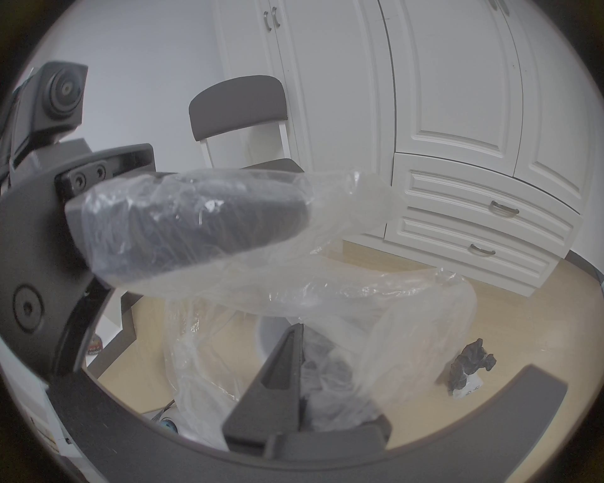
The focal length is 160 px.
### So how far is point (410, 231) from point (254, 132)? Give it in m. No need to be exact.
About 0.85 metres.

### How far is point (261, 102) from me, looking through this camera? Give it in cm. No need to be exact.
About 48 centimetres.

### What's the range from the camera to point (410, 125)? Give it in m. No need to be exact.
About 0.37 metres.

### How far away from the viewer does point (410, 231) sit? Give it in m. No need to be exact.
About 0.57 metres.

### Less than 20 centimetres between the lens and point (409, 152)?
No.

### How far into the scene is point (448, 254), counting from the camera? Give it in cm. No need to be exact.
About 51 centimetres.

